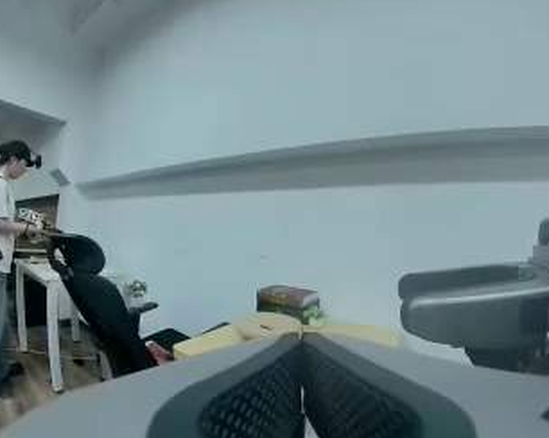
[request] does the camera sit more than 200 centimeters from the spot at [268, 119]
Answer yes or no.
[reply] No
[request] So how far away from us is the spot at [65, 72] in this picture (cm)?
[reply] About 207.6 centimeters.
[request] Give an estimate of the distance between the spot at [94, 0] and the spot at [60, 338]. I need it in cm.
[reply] About 299.2 centimeters.
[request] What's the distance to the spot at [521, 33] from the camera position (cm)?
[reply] Estimated at 67.5 centimeters.
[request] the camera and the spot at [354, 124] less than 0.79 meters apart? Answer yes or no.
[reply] No
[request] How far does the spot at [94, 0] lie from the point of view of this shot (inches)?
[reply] 70.5 inches or so.
